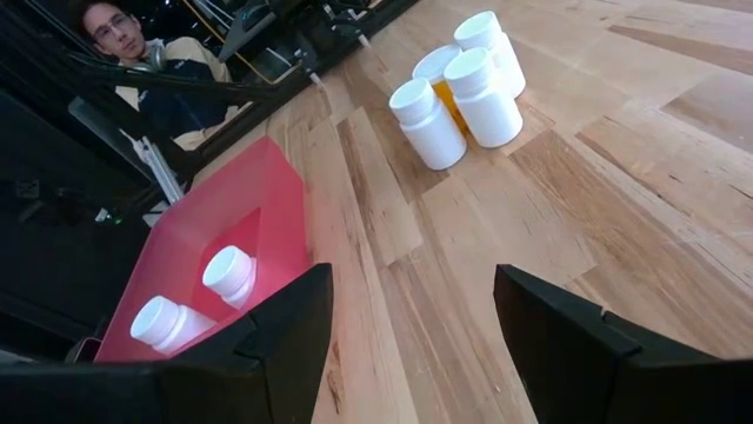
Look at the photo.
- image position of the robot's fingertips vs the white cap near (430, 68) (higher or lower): Lower
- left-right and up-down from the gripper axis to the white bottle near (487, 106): Right: 67 mm; up: 30 mm
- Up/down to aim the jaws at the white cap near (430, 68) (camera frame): Up
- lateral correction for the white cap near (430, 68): Right: 27 mm
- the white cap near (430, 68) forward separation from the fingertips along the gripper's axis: 243 mm
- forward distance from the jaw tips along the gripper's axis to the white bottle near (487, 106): 202 mm
